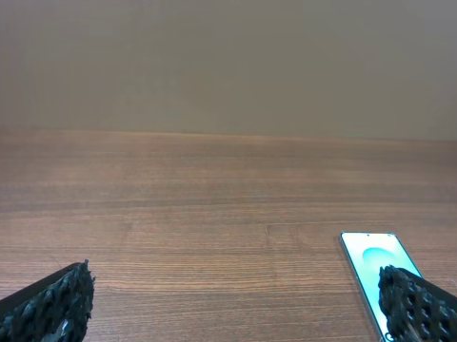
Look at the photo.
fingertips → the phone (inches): 12.0
